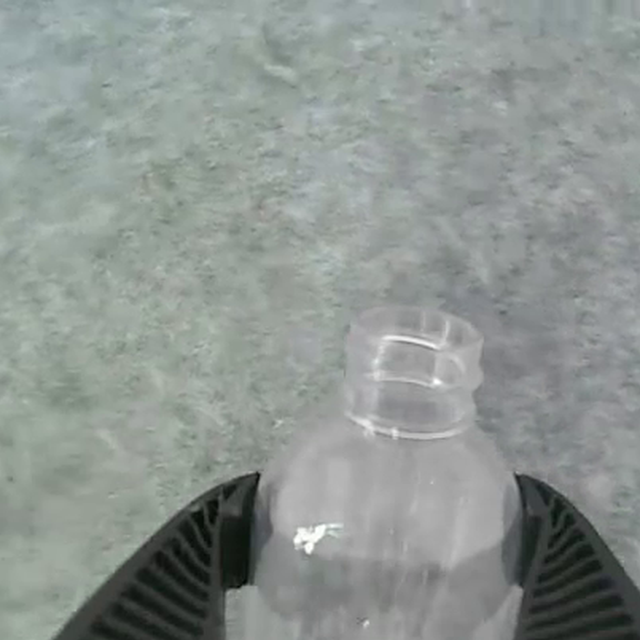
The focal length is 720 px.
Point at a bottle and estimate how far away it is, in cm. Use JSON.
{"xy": [381, 604], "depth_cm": 12.7}
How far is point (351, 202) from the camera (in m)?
0.24
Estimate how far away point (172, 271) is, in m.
0.23
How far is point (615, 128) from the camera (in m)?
0.24
